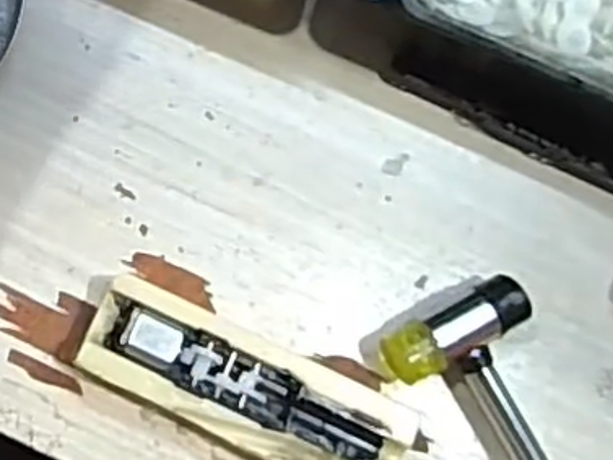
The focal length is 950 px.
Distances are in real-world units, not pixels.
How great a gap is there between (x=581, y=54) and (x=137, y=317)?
0.21 metres

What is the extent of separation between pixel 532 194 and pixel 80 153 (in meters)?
0.20

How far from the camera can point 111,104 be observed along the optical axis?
416 millimetres

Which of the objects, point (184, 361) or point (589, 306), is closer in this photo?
point (184, 361)

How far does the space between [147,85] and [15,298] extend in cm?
11.2

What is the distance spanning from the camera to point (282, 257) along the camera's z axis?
43.1 cm

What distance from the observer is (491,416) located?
438 millimetres

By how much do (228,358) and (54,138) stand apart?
12.1 cm

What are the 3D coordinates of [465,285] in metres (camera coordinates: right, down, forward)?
(0.064, 0.023, 0.440)

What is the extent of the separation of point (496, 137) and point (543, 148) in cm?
2.1

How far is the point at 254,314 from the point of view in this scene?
0.42m

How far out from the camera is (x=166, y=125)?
0.42 meters

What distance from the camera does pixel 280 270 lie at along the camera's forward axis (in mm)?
430

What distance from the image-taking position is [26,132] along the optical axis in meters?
0.40

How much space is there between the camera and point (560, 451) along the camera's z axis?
0.45 meters

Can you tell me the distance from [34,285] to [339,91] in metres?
0.16

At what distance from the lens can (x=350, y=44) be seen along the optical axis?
44.9 centimetres

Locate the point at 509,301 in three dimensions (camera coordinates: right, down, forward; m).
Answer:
(0.080, 0.029, 0.434)

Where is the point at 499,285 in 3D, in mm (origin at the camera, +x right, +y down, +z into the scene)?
(76, 23, 436)
